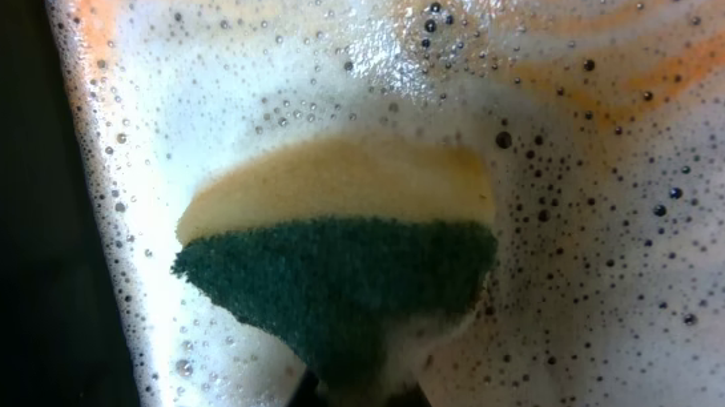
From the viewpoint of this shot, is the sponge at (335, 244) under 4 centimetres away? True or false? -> False
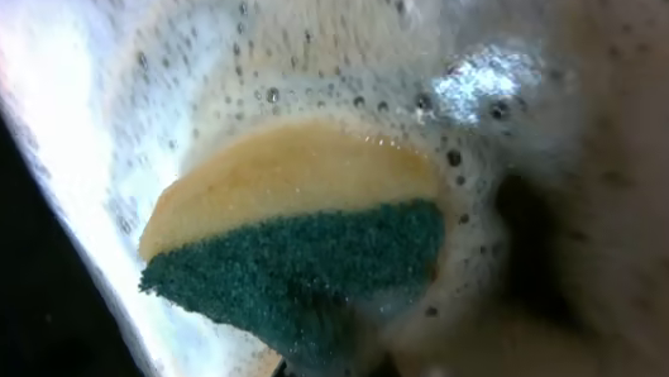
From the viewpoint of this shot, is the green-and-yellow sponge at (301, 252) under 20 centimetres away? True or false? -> True
